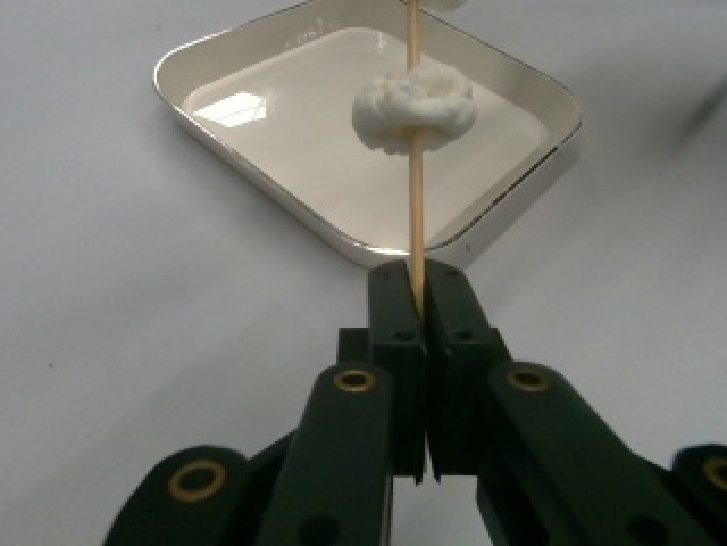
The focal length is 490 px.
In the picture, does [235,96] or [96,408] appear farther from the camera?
[235,96]

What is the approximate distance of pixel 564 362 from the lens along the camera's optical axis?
0.163 metres

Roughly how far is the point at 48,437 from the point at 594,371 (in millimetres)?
163

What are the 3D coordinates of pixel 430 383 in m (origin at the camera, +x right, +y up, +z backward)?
(0.011, -0.018, -0.083)

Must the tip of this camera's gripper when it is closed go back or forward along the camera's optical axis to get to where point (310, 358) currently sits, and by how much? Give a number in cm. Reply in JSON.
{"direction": "forward", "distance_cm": 3.9}

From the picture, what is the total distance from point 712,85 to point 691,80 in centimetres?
1.2

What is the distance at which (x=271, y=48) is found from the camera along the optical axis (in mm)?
246

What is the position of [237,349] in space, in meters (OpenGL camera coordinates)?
(-0.039, -0.023, -0.152)

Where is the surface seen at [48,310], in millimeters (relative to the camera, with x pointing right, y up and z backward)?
(-97, -12, -151)

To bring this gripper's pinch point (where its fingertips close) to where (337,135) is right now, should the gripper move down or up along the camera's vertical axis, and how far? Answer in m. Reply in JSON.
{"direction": "up", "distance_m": 0.068}

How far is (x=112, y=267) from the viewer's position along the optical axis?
6.45 inches

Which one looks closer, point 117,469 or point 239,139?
point 117,469

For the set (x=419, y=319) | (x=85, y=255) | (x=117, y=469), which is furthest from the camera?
(x=85, y=255)

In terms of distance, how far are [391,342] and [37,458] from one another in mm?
107

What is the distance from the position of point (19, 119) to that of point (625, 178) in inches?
10.49

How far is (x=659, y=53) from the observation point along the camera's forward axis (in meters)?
0.314

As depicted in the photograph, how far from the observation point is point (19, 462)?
0.124 metres

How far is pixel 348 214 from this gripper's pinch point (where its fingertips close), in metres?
0.083

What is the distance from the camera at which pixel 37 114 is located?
205mm

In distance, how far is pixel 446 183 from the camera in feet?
0.681

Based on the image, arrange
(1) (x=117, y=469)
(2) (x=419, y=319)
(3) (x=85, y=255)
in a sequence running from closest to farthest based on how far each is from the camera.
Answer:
(2) (x=419, y=319), (1) (x=117, y=469), (3) (x=85, y=255)

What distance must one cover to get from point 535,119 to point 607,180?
0.047 meters

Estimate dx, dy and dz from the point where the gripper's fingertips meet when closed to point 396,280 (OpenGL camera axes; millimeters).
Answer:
(-3, 6, 17)

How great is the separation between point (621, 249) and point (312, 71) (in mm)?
165

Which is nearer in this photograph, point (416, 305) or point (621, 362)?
point (416, 305)

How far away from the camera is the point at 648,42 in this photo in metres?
0.321

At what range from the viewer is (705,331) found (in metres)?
0.179
